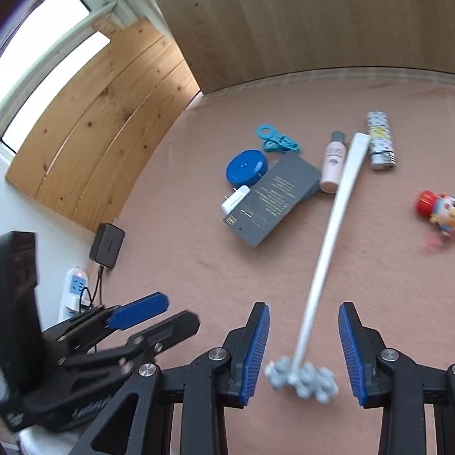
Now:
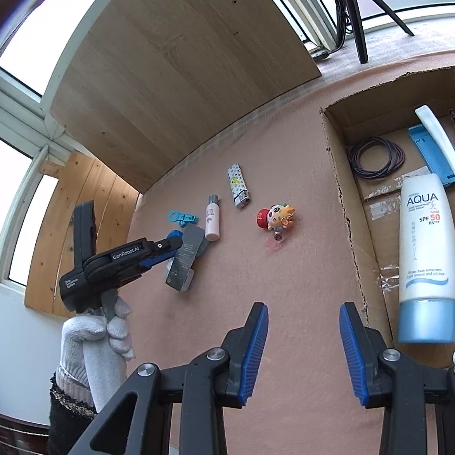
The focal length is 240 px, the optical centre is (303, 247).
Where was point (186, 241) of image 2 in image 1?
[279, 173]
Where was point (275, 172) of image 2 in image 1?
[439, 152]
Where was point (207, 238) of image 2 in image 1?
[321, 186]
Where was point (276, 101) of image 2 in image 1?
[431, 73]
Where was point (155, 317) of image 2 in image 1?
[178, 256]
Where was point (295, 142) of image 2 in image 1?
out of view
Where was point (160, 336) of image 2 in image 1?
[178, 287]
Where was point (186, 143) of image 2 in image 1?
[296, 58]
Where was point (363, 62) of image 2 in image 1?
out of view
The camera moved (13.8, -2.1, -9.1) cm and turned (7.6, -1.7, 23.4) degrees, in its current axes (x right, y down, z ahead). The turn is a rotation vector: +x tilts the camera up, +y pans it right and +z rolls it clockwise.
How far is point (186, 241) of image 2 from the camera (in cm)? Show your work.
In image 1: (279, 173)
Lens distortion: too large to triangulate
Depth by eye: about 32.3 cm
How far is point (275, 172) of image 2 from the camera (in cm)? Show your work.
In image 1: (439, 152)
Lens distortion: too large to triangulate
Depth by eye: about 30.6 cm
